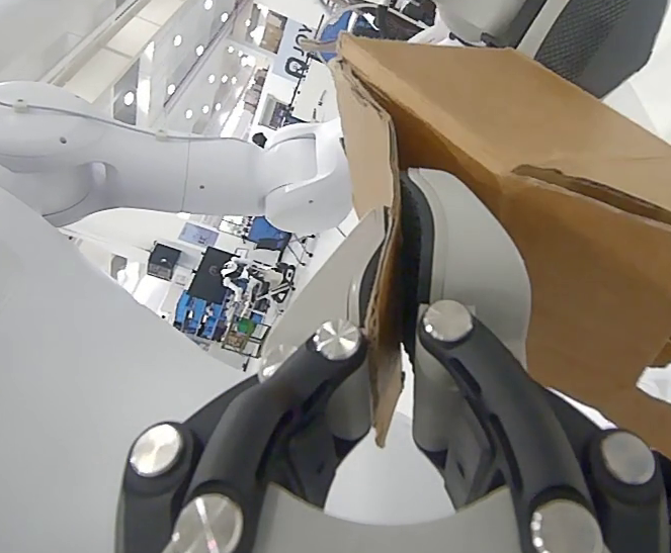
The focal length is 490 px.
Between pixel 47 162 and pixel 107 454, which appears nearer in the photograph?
pixel 107 454

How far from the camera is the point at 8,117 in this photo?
448 mm

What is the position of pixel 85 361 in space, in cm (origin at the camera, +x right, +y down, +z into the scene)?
(-16.6, 5.7, 35.1)

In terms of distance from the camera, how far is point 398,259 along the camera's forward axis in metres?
0.115

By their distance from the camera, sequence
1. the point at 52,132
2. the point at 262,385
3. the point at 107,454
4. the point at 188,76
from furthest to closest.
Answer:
the point at 188,76
the point at 52,132
the point at 107,454
the point at 262,385

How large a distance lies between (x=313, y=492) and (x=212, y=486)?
0.92 inches

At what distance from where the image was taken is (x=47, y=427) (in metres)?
0.320

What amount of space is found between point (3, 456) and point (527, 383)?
324mm

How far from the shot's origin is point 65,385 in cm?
33.6

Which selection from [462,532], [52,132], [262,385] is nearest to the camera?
[462,532]

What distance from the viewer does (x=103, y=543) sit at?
32.8 centimetres

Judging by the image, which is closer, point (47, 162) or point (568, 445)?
point (568, 445)

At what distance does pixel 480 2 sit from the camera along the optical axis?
0.669 ft

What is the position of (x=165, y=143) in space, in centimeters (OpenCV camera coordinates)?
(-17.6, -14.0, 51.8)

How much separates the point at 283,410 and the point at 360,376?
0.015 m

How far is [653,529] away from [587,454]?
0.038 ft

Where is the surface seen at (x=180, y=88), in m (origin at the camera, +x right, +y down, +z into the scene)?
(-1.962, -2.421, 6.230)

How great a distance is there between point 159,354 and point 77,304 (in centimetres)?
7.1

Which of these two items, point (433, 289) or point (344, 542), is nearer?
point (344, 542)

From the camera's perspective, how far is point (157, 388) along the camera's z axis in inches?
14.99

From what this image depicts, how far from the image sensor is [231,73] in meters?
6.322

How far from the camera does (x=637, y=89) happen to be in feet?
1.477
